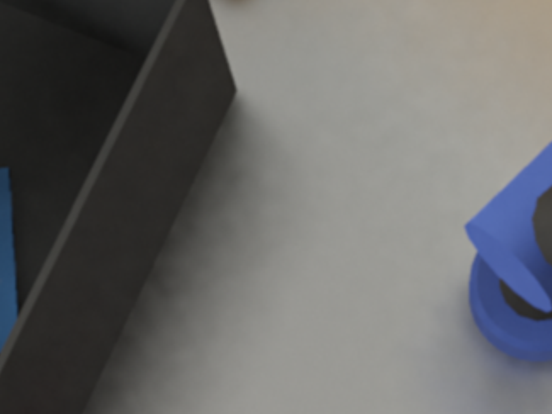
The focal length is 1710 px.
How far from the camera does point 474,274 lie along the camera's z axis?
0.949m

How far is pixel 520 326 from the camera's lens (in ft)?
3.074

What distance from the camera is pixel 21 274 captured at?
3.298 ft

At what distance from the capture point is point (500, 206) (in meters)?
0.815

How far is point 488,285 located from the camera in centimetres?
94.5

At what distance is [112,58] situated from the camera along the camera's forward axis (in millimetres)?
1039

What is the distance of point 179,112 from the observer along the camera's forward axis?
931 mm

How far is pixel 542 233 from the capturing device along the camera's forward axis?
792 mm
